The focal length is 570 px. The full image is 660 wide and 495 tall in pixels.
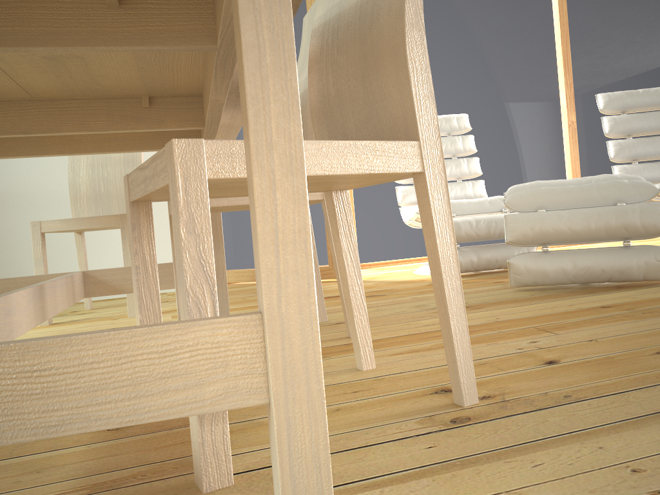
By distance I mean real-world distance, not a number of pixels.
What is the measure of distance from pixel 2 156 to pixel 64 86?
60 centimetres

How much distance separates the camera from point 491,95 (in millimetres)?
4244

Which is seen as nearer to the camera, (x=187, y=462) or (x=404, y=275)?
(x=187, y=462)

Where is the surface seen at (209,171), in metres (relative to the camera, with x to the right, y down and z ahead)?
(-0.15, -0.07, 0.72)

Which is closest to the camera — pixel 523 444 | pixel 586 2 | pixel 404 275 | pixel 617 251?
pixel 523 444

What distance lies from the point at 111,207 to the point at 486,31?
2996 millimetres

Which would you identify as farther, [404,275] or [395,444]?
[404,275]

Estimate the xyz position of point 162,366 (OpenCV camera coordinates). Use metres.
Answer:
(-0.16, 0.13, 0.55)

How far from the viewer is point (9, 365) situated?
0.52 metres

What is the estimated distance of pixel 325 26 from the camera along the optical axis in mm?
1157

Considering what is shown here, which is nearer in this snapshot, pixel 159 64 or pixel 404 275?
pixel 159 64

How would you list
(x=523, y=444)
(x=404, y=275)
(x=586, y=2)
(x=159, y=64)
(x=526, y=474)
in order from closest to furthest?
(x=526, y=474) < (x=523, y=444) < (x=159, y=64) < (x=404, y=275) < (x=586, y=2)

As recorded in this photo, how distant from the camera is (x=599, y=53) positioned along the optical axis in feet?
14.9

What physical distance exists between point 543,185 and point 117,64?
1792mm

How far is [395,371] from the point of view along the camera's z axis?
119cm

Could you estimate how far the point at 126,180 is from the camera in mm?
1032

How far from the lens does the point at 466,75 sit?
419 cm

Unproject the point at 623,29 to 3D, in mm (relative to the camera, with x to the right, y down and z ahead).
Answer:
(2369, -1622, 4609)

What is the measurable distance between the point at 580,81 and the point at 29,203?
3996 mm

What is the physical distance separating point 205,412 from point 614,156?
3.29 m

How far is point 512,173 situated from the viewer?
4286 mm

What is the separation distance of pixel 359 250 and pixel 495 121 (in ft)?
4.72

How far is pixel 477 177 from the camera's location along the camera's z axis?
4.20 meters
